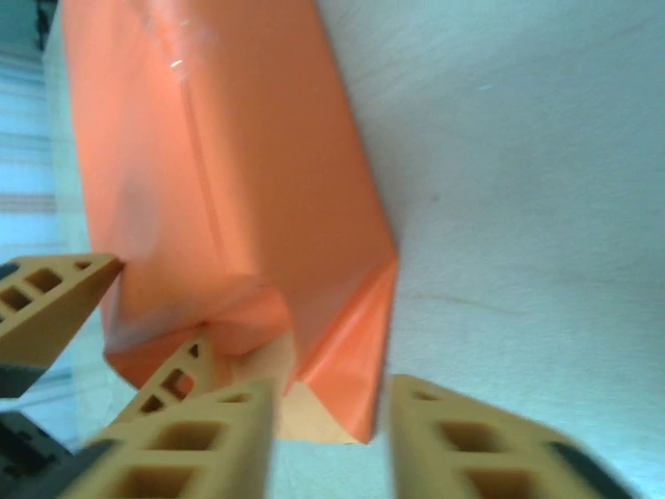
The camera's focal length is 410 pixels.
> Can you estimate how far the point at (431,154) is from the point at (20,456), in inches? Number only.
7.4
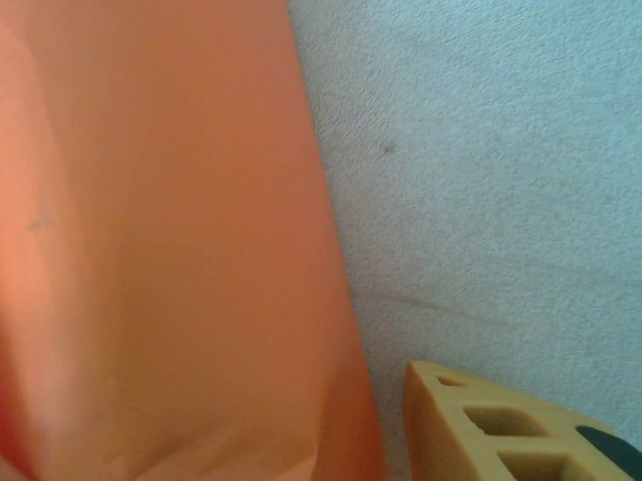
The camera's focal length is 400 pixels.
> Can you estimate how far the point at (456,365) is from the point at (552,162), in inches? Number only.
1.9
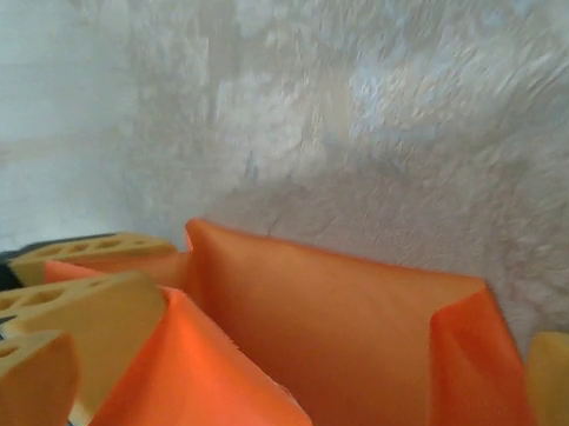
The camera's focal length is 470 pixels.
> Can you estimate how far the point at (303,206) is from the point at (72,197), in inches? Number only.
8.7
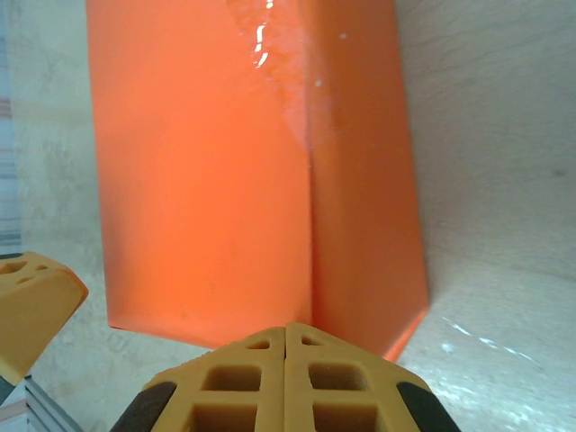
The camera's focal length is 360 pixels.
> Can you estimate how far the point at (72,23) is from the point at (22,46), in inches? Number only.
7.7
